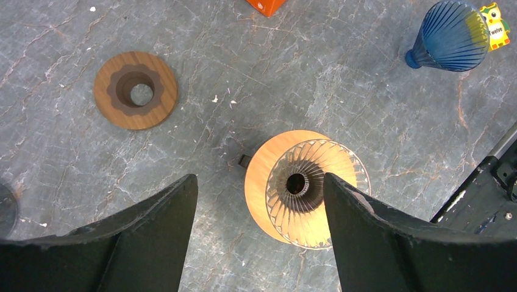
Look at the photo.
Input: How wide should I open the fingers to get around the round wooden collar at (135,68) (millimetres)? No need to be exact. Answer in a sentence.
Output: I'd put it at 100 mm.
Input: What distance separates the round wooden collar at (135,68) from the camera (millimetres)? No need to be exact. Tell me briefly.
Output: 328 mm, roughly.
